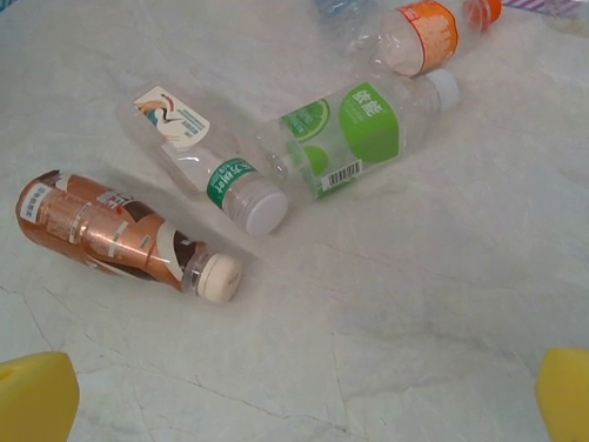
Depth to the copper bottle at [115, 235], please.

Roughly 31 cm

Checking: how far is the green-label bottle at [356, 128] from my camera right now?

Roughly 33 cm

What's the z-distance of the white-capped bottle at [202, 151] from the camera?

Roughly 34 cm

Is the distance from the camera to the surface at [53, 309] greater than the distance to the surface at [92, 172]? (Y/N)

N

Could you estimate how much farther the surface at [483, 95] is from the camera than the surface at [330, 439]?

Roughly 12 cm

